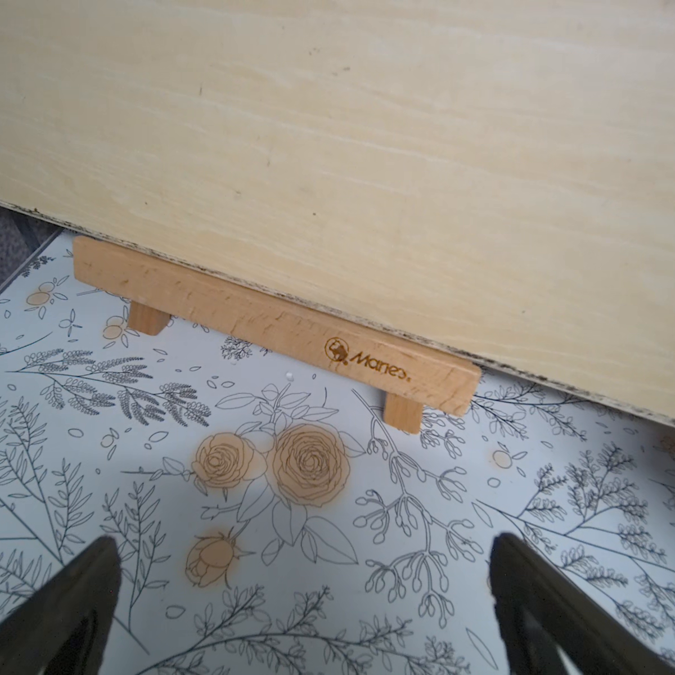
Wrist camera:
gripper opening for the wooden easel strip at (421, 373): 2.1 centimeters
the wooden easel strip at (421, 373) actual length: 18.9 centimeters
